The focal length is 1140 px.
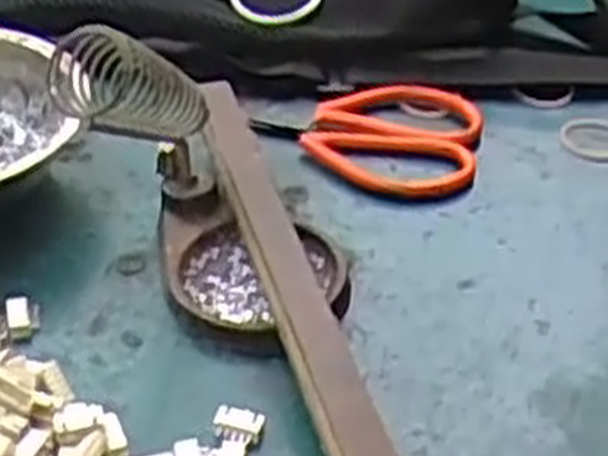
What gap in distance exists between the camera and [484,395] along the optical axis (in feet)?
1.274

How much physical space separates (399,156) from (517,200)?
0.056m

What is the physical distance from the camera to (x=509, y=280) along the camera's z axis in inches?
17.02

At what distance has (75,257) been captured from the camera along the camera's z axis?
1.466 feet

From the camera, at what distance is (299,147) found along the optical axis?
1.631 feet

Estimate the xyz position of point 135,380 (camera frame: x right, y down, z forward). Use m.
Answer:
(-0.058, 0.053, 0.396)

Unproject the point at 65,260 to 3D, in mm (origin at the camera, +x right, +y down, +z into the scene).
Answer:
(-93, 13, 446)

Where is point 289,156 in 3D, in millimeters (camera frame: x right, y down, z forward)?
(-6, -31, 495)

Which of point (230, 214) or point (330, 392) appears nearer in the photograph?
point (330, 392)

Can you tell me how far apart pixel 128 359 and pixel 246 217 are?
0.227 ft

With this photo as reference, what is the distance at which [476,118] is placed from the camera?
0.499 meters

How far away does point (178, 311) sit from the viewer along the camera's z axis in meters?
0.416

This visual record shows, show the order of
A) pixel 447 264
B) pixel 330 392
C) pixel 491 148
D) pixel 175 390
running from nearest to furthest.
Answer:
pixel 330 392
pixel 175 390
pixel 447 264
pixel 491 148

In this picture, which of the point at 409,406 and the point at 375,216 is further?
the point at 375,216

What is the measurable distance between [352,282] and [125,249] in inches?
3.56

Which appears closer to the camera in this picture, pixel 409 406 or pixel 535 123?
pixel 409 406

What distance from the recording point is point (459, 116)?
504mm

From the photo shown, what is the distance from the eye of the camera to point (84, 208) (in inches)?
18.47

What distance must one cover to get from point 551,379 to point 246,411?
10.6cm

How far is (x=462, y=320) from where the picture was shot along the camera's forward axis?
41.8cm

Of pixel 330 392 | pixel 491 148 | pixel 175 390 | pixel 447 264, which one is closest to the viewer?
pixel 330 392

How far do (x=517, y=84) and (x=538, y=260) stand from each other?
110 mm

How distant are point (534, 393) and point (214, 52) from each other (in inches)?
9.21
